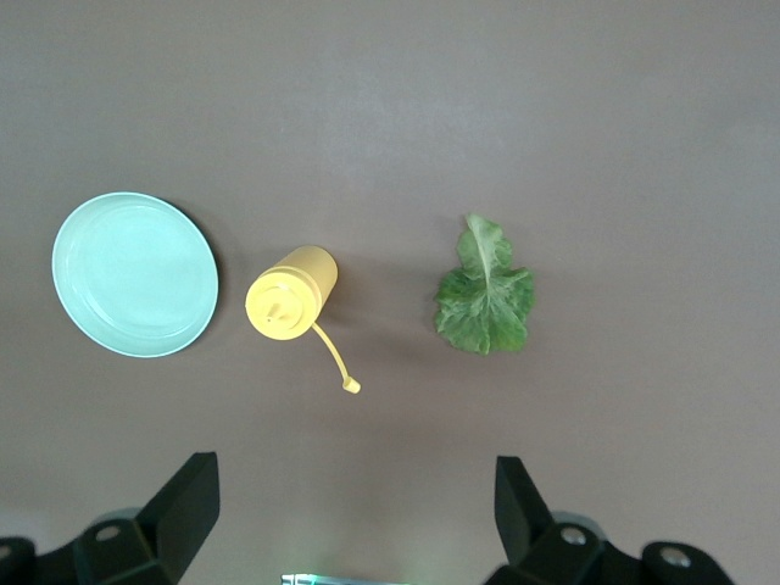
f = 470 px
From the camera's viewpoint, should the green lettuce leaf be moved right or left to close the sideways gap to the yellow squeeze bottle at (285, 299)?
left
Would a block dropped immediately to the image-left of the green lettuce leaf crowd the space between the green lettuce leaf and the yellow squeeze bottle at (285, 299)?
yes
